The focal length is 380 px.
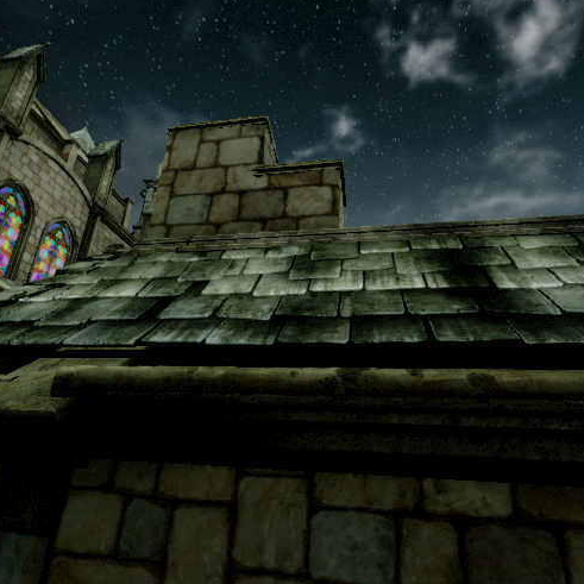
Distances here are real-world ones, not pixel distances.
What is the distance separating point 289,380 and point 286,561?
80 centimetres

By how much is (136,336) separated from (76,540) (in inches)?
43.9

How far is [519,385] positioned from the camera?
1.51 m

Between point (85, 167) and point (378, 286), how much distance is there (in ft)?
92.8

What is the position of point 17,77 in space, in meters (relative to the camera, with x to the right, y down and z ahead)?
(-12.19, -9.46, 17.56)

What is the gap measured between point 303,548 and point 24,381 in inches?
68.5

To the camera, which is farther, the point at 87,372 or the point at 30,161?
the point at 30,161

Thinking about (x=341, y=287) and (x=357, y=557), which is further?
(x=341, y=287)

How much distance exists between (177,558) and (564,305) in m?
2.50

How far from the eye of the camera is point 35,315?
297cm

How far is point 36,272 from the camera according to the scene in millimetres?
28963

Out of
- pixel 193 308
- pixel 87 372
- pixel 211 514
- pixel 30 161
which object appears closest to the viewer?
pixel 211 514

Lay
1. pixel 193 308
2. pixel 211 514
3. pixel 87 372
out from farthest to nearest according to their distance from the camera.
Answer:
1. pixel 193 308
2. pixel 87 372
3. pixel 211 514

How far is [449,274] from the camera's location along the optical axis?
2.86 meters

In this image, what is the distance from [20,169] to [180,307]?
1973cm

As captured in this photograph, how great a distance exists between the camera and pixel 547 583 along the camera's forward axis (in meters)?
1.43

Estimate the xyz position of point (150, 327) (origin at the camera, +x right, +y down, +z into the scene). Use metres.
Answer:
(-0.94, 0.24, 2.55)

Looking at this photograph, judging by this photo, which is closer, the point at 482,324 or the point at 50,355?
the point at 482,324

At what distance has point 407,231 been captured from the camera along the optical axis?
3726 mm

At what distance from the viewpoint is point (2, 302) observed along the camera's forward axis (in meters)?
3.35

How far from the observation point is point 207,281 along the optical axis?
3265 mm

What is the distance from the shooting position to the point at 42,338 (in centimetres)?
254

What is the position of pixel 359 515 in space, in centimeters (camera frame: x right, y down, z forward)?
(30, 100, 165)
